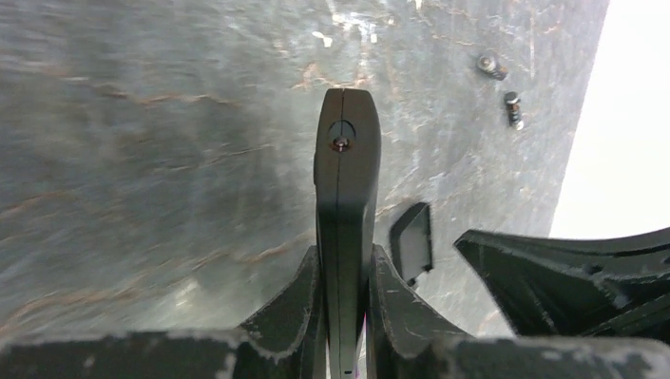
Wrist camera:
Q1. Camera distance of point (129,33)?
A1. Point (129,33) sits about 10.5 cm away.

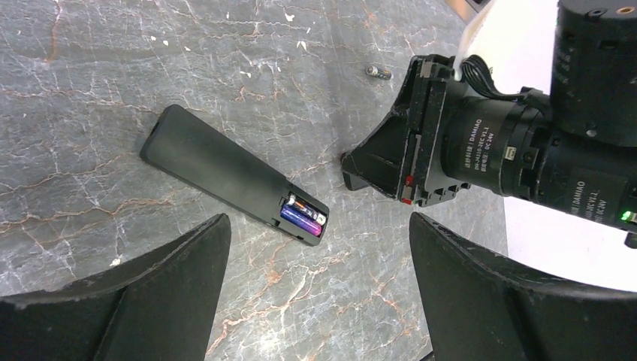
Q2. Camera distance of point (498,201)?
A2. Point (498,201) sits about 66.5 cm away.

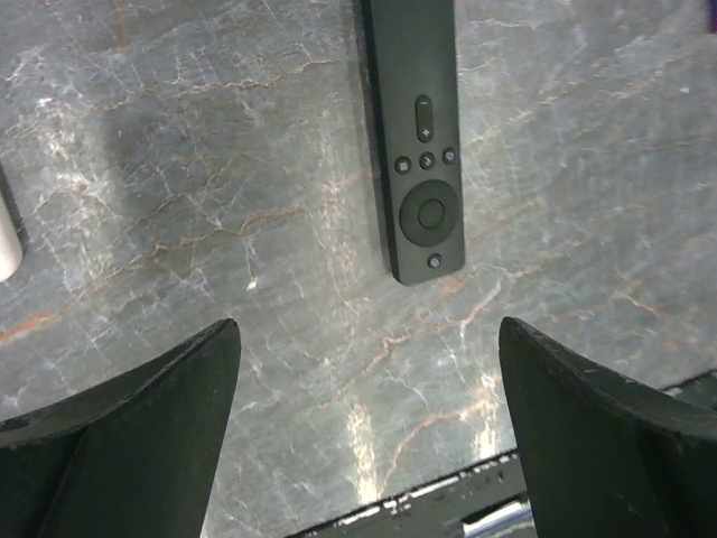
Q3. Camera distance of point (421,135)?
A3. Point (421,135) sits about 21.2 cm away.

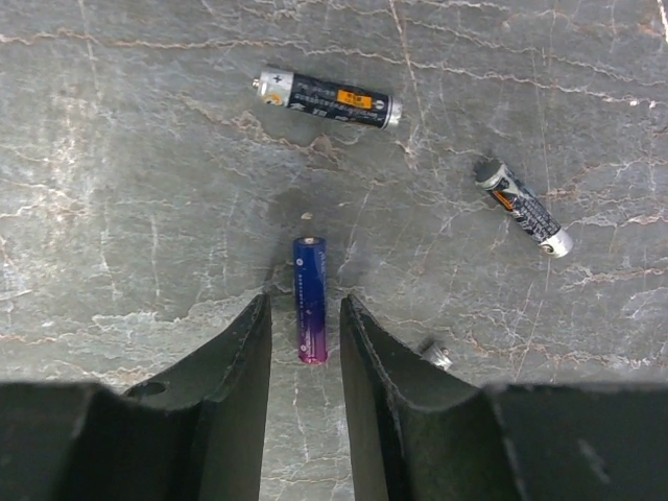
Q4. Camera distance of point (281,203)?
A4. Point (281,203) sits about 14.2 cm away.

